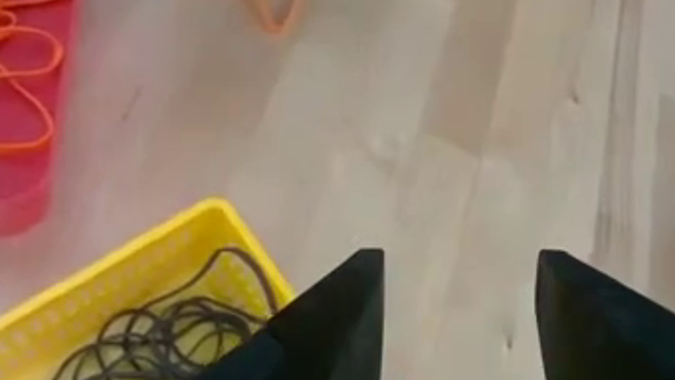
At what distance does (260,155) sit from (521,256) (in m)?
0.175

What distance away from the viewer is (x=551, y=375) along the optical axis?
9.2 cm

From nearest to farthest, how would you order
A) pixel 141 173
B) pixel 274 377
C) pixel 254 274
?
pixel 274 377 < pixel 254 274 < pixel 141 173

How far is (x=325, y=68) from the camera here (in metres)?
0.409

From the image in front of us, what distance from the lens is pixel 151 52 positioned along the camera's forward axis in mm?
375

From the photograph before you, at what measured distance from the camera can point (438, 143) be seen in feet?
1.360

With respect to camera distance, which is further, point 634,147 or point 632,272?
point 634,147

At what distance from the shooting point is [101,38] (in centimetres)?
36.9

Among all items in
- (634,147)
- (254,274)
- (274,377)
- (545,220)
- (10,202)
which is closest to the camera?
(274,377)

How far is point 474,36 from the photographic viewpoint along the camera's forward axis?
18.16 inches

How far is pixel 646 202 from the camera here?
455mm

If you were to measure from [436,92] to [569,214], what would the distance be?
0.404 feet

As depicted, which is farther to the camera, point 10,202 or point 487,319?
point 487,319

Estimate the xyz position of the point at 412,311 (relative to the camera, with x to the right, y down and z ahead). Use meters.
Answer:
(0.043, 0.069, 0.365)

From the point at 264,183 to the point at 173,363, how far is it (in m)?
0.108

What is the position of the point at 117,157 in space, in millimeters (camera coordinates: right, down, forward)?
(-115, -17, 346)

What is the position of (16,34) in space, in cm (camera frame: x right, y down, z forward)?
(-17.0, -8.3, 35.0)

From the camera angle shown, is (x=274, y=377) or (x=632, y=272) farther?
(x=632, y=272)

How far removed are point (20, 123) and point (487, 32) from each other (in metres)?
0.314

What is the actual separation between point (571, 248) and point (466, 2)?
197 millimetres

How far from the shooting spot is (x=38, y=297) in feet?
0.840

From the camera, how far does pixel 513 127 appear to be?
441mm

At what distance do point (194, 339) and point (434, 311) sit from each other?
135mm
